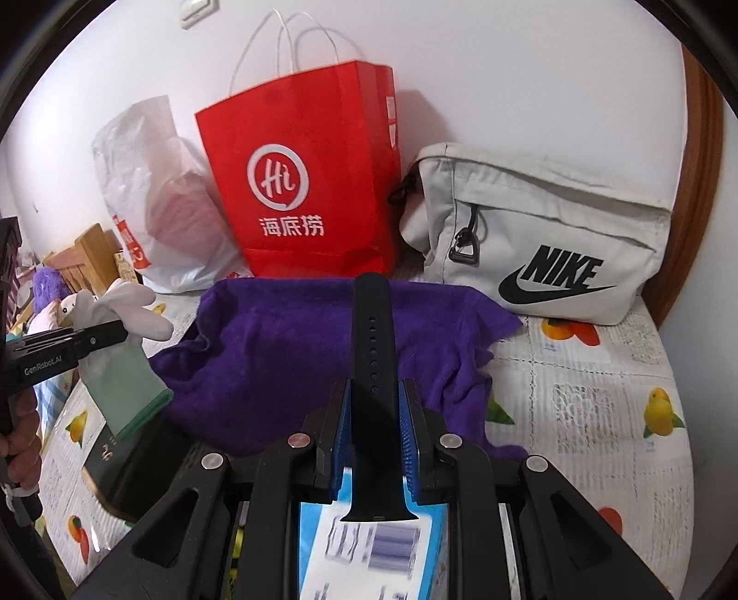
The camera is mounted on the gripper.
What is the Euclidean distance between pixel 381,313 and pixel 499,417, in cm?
17.1 cm.
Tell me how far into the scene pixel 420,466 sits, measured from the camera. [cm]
6.7 cm.
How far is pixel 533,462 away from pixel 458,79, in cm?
39.8 cm.
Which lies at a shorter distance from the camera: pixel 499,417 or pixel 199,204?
Pixel 499,417.
